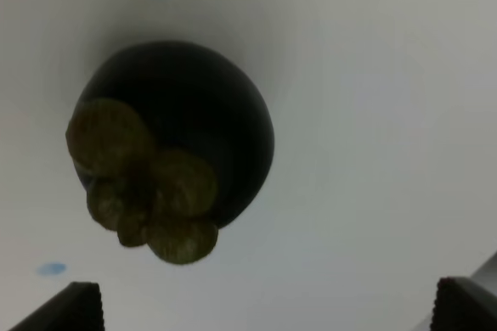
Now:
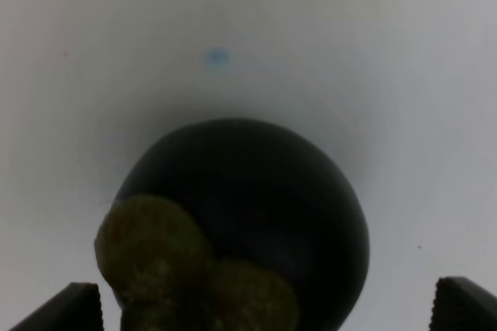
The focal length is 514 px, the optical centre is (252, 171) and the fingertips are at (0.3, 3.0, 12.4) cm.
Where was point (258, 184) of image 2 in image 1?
[192, 94]
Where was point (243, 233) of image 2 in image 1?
[180, 130]
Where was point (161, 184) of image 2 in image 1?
[115, 91]
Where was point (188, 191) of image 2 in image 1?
[138, 97]
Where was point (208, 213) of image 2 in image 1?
[154, 114]
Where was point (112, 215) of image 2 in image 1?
[79, 112]
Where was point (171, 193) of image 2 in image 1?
[125, 97]
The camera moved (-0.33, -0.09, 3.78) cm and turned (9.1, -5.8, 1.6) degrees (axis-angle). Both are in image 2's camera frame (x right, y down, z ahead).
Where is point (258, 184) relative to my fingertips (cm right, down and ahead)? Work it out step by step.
Same point in image 1: (192, 94)
Lens distortion: small
Corrected for the turn = (192, 94) rotated by (-9.1, 5.8, -1.6) degrees = (244, 177)
Shift in x = 244 − 258 = -14 px
Pixels from centre = 244 − 252 = -8 px
Depth = (focal length × move right − pixels from centre × move ahead) ÷ shift = (514 × (-0.33) − (-8) × 3.78) ÷ (-14) = (-169.62 − (-30.24)) ÷ (-14) = -139.38 ÷ (-14) = 10.0 cm
Right of the camera = (x − centre x) × depth ÷ focal length = (258 − 252) × 10.0 ÷ 514 = 0.1 cm
Down from the camera = (y − centre y) × depth ÷ focal length = (184 − 171) × 10.0 ÷ 514 = 0.3 cm
Offset = (right, down, depth) − fingertips = (0.1, 0.3, 10.0) − (0.3, 3.0, 12.4) = (-0.2, -2.7, -2.4) cm
Between the fingers? no
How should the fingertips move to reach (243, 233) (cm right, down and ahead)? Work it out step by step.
Same point in image 1: (180, 130)
Lens distortion: small
Corrected for the turn = (180, 130) rotated by (-9.1, 5.8, -1.6) degrees = (233, 213)
Shift in y = 213 − 233 = -20 px
Pixels from centre = 213 − 171 = 42 px
Depth = (focal length × move down − pixels from centre × move ahead) ÷ shift = (514 × (-0.09) − 42 × 3.78) ÷ (-20) = (-46.26 − 158.76) ÷ (-20) = -205.02 ÷ (-20) = 10.3 cm
Right of the camera = (x − centre x) × depth ÷ focal length = (243 − 252) × 10.3 ÷ 514 = -0.2 cm
Down from the camera = (y − centre y) × depth ÷ focal length = (233 − 171) × 10.3 ÷ 514 = 1.2 cm
Offset = (right, down, depth) − fingertips = (-0.2, 1.2, 10.3) − (0.3, 3.0, 12.4) = (-0.5, -1.8, -2.1) cm
Between the fingers? no
